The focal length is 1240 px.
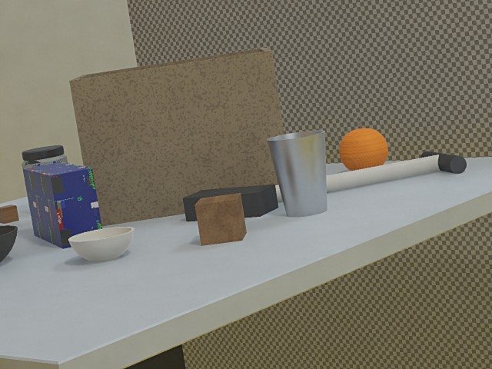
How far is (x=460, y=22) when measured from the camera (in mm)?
2072

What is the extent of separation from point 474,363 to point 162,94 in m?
0.780

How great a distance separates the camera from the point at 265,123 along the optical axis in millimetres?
1835

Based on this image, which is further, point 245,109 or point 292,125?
point 292,125

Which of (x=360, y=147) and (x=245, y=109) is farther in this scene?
(x=360, y=147)

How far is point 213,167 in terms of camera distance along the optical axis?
1840 millimetres

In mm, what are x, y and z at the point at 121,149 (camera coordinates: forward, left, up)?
(1832, 184, 52)

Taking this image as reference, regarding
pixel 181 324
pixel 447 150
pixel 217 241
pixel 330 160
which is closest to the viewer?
pixel 181 324

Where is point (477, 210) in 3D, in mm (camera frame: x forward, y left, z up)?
(1627, -302, -34)

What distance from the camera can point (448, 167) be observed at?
1.838 meters

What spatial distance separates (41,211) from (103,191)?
0.107 meters

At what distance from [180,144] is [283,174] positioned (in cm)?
23.2

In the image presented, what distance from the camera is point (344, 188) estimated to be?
6.036ft

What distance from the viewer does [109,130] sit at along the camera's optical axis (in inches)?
71.98

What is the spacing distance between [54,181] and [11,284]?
0.230 meters

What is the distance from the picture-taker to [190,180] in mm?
1842

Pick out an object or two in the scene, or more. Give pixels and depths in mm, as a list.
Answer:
- box (61, 201): 1691 mm
- hammer (393, 171): 1853 mm

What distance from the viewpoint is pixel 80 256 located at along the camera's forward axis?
63.74 inches
